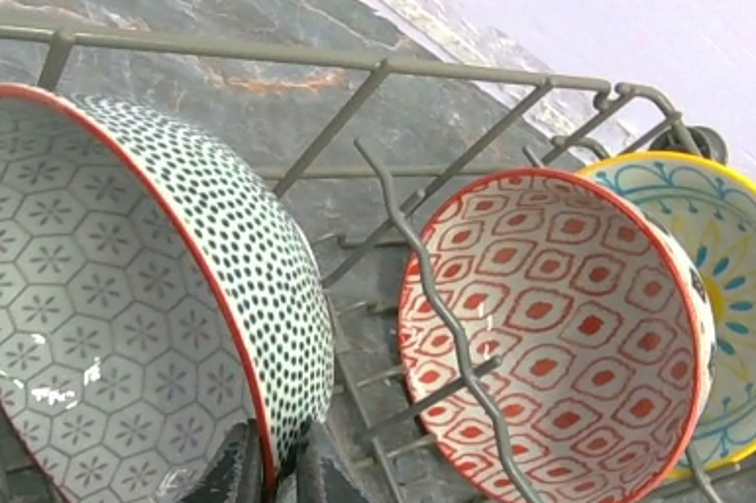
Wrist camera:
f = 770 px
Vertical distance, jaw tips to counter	97 mm.
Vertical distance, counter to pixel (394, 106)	0 mm.
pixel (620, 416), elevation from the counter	58 mm.
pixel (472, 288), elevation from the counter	33 mm.
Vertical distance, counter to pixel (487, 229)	56 mm.
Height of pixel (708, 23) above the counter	94 mm.
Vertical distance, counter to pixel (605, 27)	62 mm.
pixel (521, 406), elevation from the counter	25 mm.
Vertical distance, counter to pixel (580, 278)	65 mm.
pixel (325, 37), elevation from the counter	0 mm.
